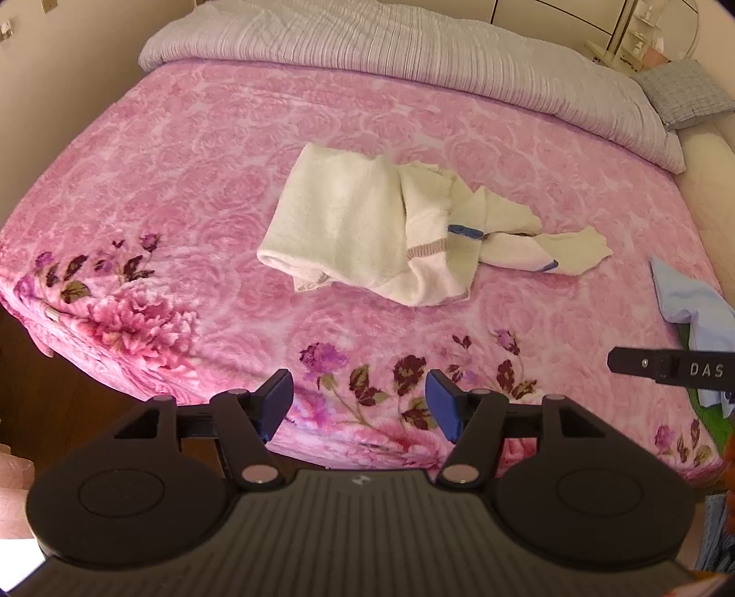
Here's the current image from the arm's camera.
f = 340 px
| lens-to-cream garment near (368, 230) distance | 18.4 in |
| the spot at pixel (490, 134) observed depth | 30.5 in |
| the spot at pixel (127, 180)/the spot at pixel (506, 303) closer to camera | the spot at pixel (506, 303) |
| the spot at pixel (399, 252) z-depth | 18.5 in |
